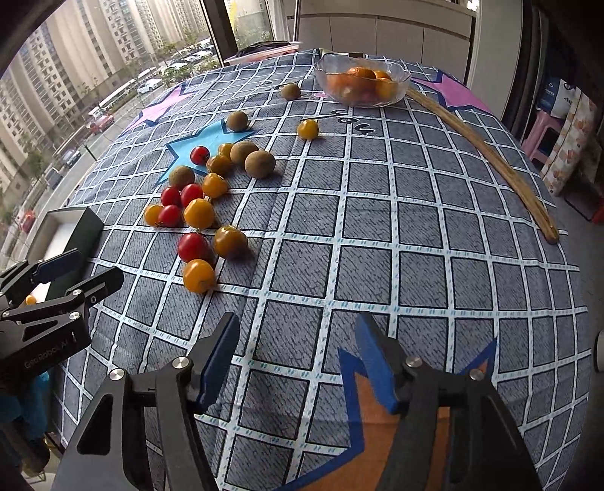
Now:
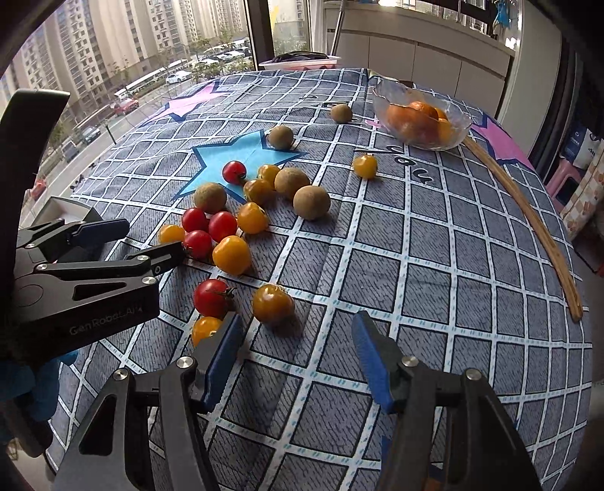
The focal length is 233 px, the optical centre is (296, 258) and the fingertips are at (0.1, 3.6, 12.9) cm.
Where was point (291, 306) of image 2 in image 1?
[245, 241]
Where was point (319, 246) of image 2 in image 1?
[268, 196]
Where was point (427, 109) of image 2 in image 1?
[363, 72]
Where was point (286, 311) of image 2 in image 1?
[240, 244]
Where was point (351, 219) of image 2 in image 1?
[295, 171]
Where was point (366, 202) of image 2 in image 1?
[309, 157]
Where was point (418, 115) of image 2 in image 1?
[355, 79]
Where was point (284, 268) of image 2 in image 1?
[241, 217]
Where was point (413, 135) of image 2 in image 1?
[354, 97]
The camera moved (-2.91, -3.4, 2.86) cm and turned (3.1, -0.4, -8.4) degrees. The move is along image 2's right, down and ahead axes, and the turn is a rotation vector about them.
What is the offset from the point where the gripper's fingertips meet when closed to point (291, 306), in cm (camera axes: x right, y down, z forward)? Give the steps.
Same point in image 1: (245, 241)
Lens distortion: small
Corrected for the turn = (245, 241) rotated by (-3.1, 0.4, 8.4) degrees = (249, 246)
Disparity in y = 246 − 306 = -60 px
Pixels from centre = 246 − 258 = -12 px
Depth = (focal length × move down − pixels from centre × move ahead) / disparity = (233 × (-3.4) − (-12) × 2.86) / (-60) = (-792.2 − (-34.32)) / (-60) = -757.88 / (-60) = 12.6 cm
Right of the camera = (x − centre x) × depth / focal length = (291 − 296) × 12.6 / 233 = -0.3 cm
Down from the camera = (y − centre y) × depth / focal length = (306 − 258) × 12.6 / 233 = 2.6 cm
From the fingertips = (right, down, depth) − fingertips = (-0.3, 2.6, 12.6) − (0.1, 3.6, 12.9) = (-0.4, -1.0, -0.3) cm
Would the fingertips close on that exact spot? maybe
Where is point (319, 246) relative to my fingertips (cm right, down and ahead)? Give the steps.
Same point in image 1: (268, 196)
Lens distortion: small
Corrected for the turn = (268, 196) rotated by (-3.1, 0.4, 8.4) degrees = (278, 206)
Disparity in x = 278 − 319 = -41 px
Pixels from centre = 278 − 296 = -18 px
Depth = (focal length × move right − pixels from centre × move ahead) / disparity = (233 × (-2.91) − (-18) × 2.86) / (-41) = (-678.03 − (-51.48)) / (-41) = -626.55 / (-41) = 15.3 cm
Right of the camera = (x − centre x) × depth / focal length = (319 − 296) × 15.3 / 233 = 1.5 cm
Down from the camera = (y − centre y) × depth / focal length = (246 − 258) × 15.3 / 233 = -0.8 cm
From the fingertips = (right, down, depth) − fingertips = (1.5, -0.8, 15.3) − (0.1, 3.6, 12.9) = (1.4, -4.4, 2.4) cm
Would the fingertips close on that exact spot? no
